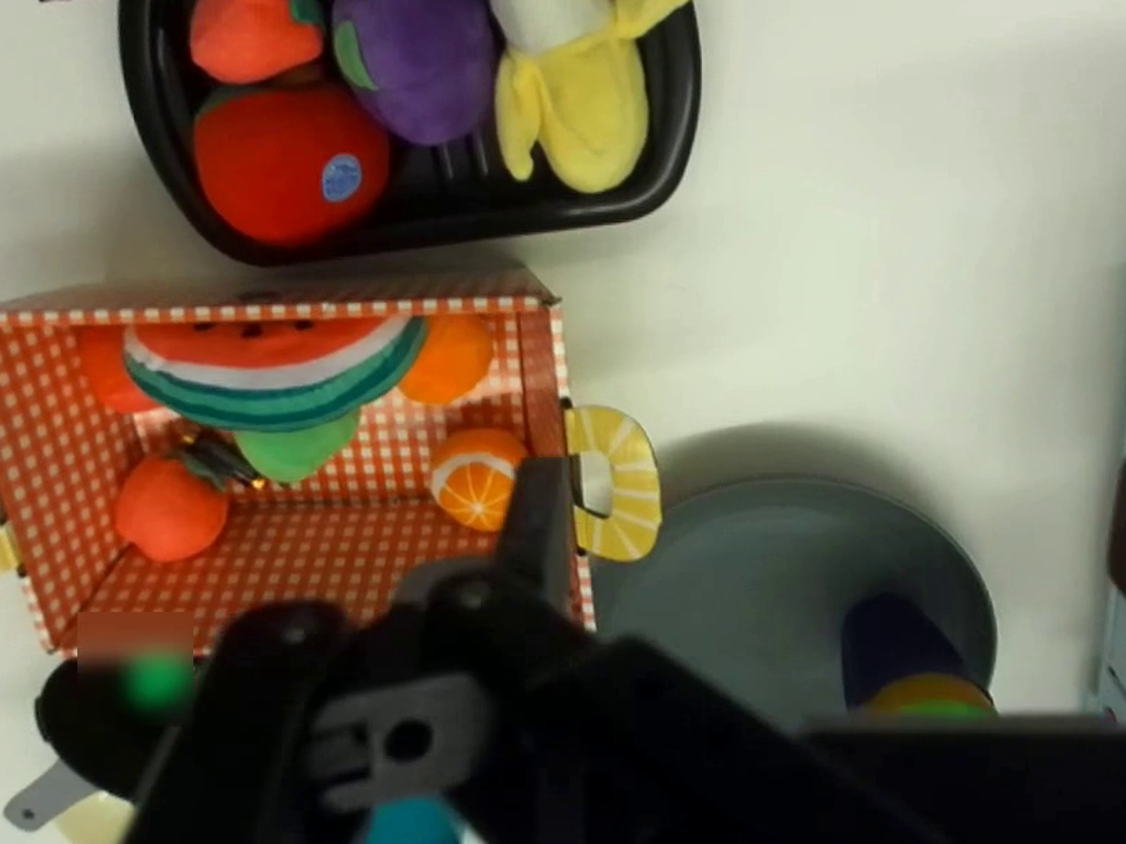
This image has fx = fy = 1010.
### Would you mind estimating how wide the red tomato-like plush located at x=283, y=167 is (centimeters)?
That'd be about 8.3 centimeters.

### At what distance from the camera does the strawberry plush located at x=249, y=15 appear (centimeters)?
Depth: 41.2 centimeters.

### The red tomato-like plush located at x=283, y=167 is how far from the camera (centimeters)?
It's 43.1 centimeters away.

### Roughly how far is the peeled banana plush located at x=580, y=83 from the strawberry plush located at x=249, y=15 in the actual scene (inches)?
It's about 5.4 inches.

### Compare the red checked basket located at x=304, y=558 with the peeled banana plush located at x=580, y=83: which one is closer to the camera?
I'd say the peeled banana plush.

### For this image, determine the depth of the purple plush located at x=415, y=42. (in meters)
The purple plush located at x=415, y=42 sits about 0.409 meters away.

